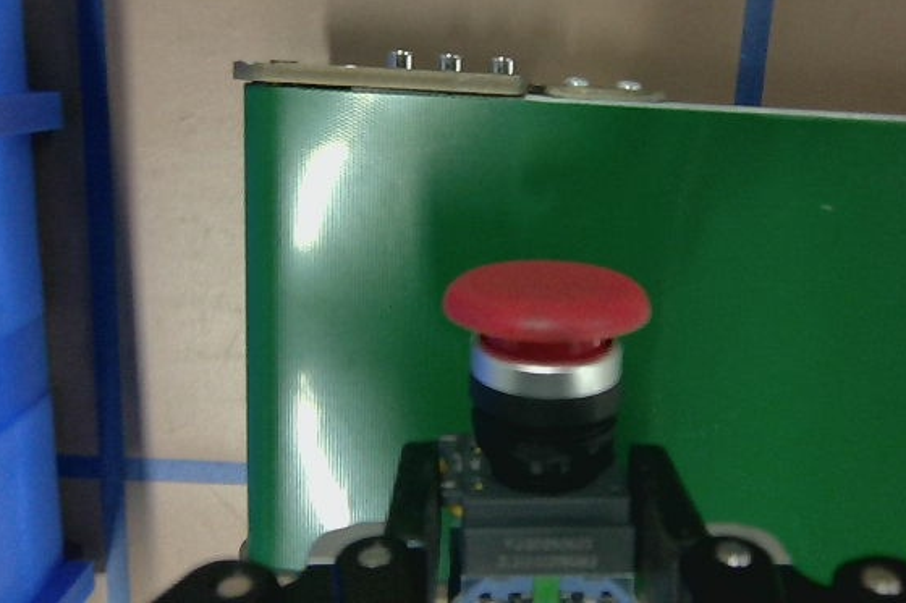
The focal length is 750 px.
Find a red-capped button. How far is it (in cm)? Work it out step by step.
Location: (563, 304)
Edge pixels: (445, 310), (651, 310)
Span in pixels = 651 - 445 = 206 px
Real span ~ 3.7 cm
Depth = focal length * real span / span in pixels = 750 * 3.7 / 206 = 13.5 cm
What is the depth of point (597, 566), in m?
0.132
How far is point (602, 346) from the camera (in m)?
0.135
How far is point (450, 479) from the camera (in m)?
0.141
